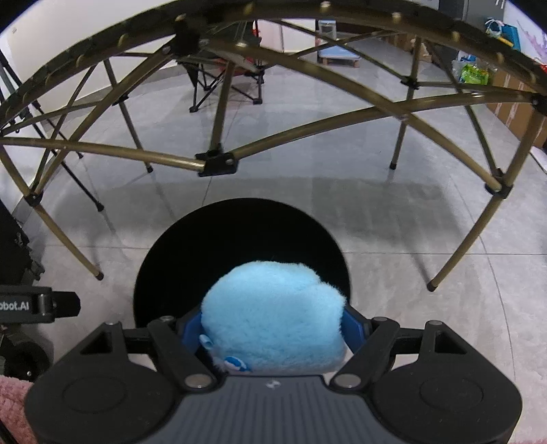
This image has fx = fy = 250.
[request] Say the depth of the round black bin located at column 239, row 253. Reply in plain English. Write "n/a" for anything that's not in the picture.
[reply] The estimated depth of the round black bin located at column 239, row 253 from the camera is 36.2 cm.
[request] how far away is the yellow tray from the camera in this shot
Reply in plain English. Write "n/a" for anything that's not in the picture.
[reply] n/a
[request] Give the pixel coordinates of a fluffy light-blue plush toy. Write "n/a" for anything that's not in the picture.
[reply] column 274, row 314
